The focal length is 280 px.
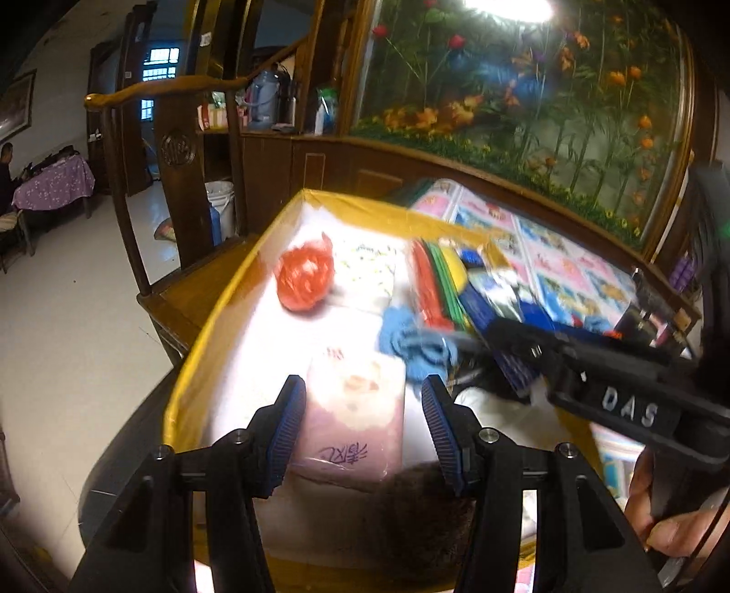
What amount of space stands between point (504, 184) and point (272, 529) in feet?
4.617

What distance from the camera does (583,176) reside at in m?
0.983

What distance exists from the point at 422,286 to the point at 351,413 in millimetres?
88

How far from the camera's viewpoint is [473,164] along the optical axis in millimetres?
1175

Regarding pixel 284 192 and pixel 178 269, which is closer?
pixel 178 269

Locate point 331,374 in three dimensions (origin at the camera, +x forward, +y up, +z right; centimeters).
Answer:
(14.6, -3.6, -1.8)

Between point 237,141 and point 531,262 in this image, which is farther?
point 237,141

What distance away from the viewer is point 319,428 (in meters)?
0.122

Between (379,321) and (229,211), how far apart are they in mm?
1701

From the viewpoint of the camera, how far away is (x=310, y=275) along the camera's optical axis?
18.0 centimetres

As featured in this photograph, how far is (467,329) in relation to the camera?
15.4cm

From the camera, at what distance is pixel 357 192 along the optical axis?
139.9cm

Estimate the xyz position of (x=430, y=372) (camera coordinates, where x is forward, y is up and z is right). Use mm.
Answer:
(164, -40, 40)

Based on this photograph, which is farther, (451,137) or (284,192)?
(284,192)

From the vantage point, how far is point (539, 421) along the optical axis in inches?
5.99

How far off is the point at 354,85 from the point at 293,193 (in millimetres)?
676

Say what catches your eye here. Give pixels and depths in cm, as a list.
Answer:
- wooden chair (183, 151): 50.5 cm
- pink tissue pack (356, 411): 13.2 cm
- yellow-rimmed box (219, 319): 14.1 cm
- blue cloth (415, 342): 16.2 cm

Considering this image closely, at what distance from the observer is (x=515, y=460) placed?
6.1cm
